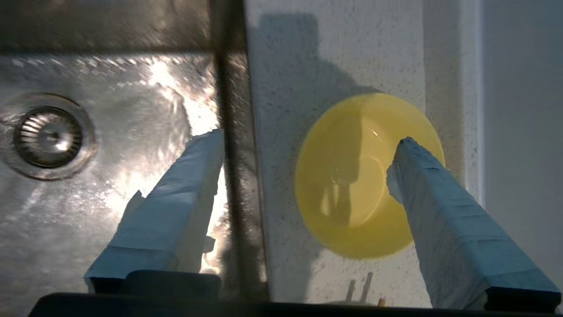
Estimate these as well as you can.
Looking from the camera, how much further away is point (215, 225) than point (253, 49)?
232 mm
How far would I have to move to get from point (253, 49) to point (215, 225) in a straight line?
312 mm
